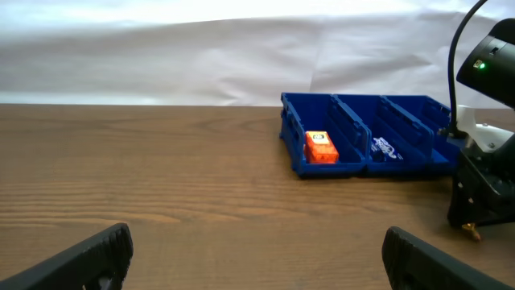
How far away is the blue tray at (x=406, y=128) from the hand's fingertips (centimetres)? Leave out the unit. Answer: 42.3
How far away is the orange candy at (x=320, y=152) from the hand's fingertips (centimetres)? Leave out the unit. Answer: 31.1
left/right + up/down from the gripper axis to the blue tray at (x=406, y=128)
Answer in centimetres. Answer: right by 23.4, down by 9.2
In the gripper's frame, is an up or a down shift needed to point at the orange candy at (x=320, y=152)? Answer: down
